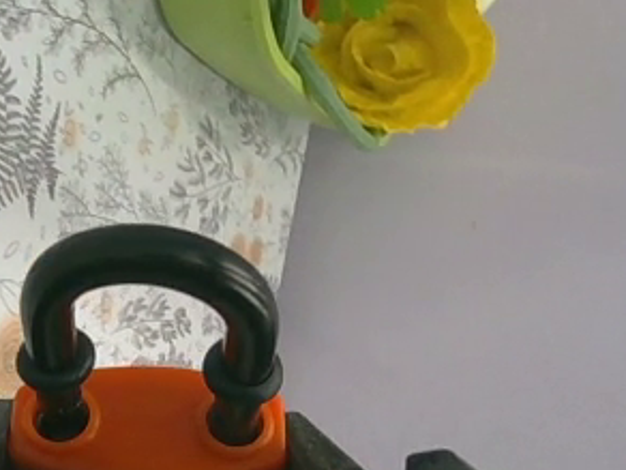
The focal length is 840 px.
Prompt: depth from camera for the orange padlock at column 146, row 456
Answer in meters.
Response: 0.118 meters

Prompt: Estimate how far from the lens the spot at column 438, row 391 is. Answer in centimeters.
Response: 74.5 centimeters

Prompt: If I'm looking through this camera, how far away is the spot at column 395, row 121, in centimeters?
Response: 59.8 centimeters

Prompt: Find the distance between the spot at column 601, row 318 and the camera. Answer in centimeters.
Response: 72.8 centimeters

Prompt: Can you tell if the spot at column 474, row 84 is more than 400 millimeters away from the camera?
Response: Yes

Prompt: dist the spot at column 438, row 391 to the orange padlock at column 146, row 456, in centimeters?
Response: 64.8 centimeters

